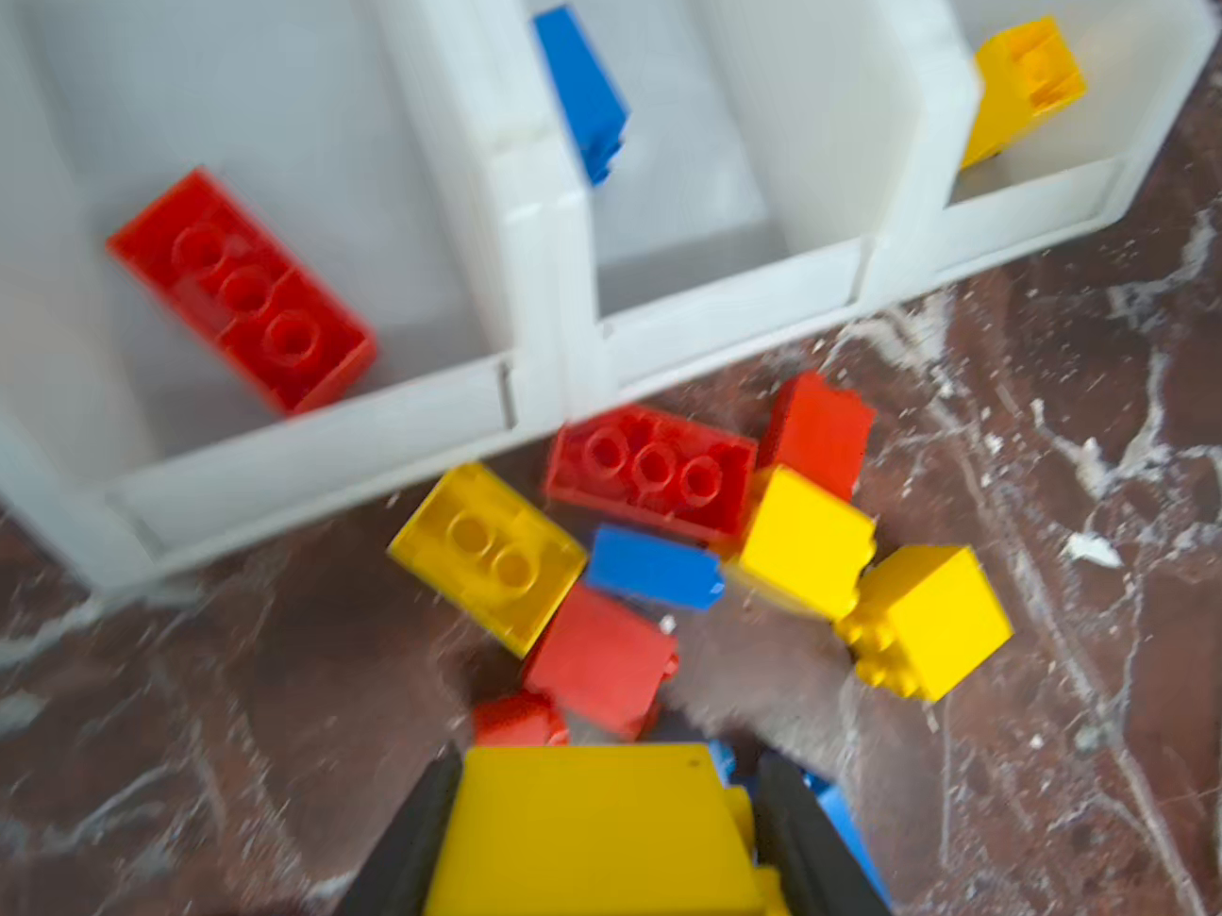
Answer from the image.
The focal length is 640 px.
Prompt: If the red lego at <193, 245> were stacked directly on top of the blue lego at <595, 112>, which way would the red lego at <193, 245> have to shift sideways in the image: left or right?
[A] left [B] right
Response: B

Prompt: If I pad the canvas so the red lego at <193, 245> ends up centred, which side needs no padding, right or left?
[A] left [B] right
Response: B

